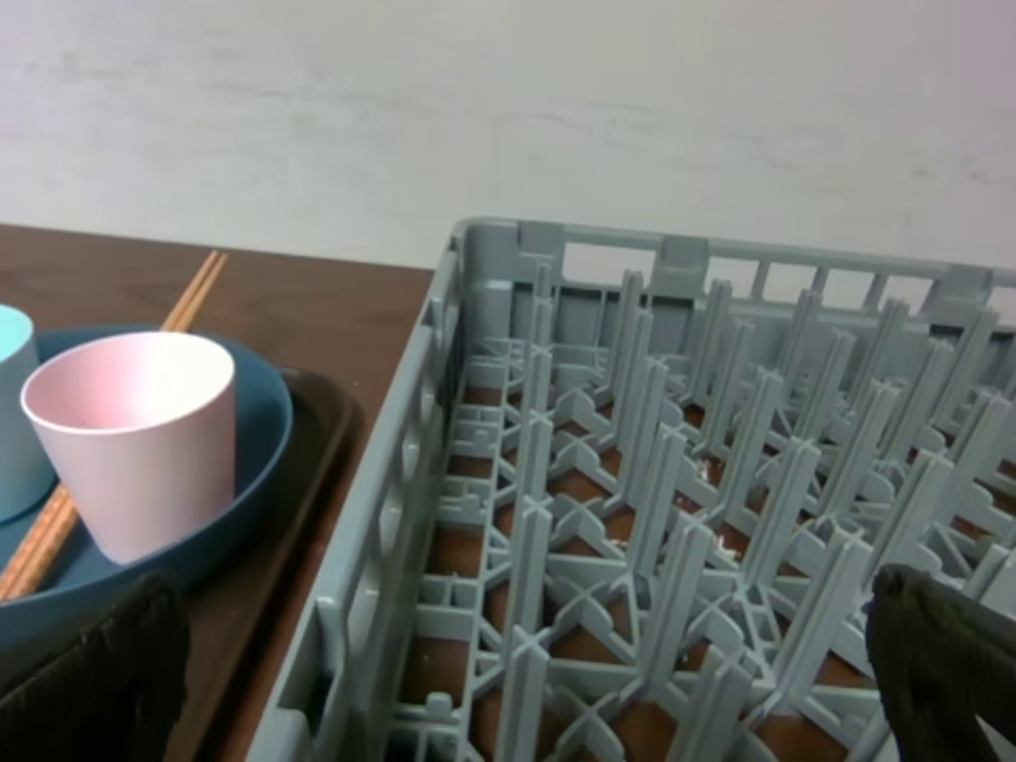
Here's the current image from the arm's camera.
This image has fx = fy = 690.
1. Which way should the gripper drift, right or left, to steer clear of the pink cup?
right
2. Which border of the image, left or right, is nearer to the pink cup?
left
